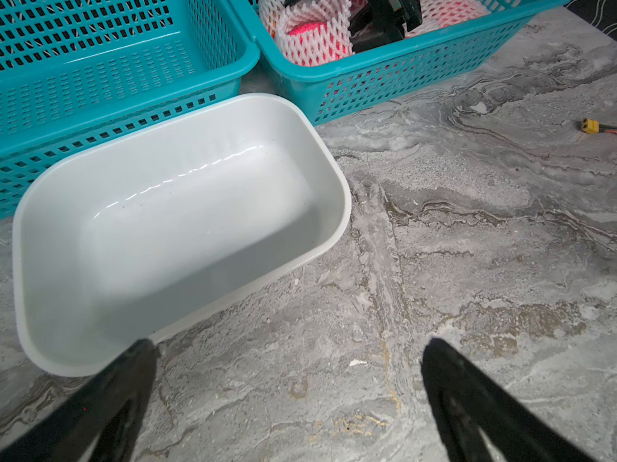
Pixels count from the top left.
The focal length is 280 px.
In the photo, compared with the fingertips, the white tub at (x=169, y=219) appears higher.
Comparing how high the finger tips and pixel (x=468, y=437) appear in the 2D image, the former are higher.
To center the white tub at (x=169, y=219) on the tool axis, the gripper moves 4.8 inches left and 2.1 inches down.
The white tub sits 10.9 inches from the camera.
